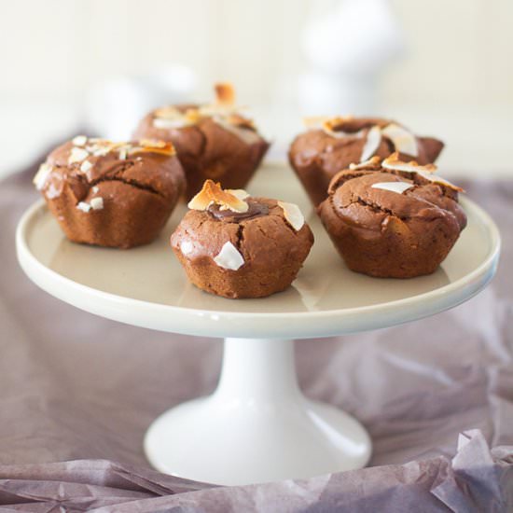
the toasted coconut flake at (216, 199) → the coconut flake at (406, 165) length: 92 mm
the toasted coconut flake at (216, 199) distance from lens: 526 mm
larger camera distance the chocolate muffin at (352, 148) or point (451, 320): Point (451, 320)
the coconut flake at (406, 165) distance from viewpoint: 562 mm
the cake stand base at (255, 424) observed depth: 624 mm
point (329, 286) z distance from camera: 535 mm
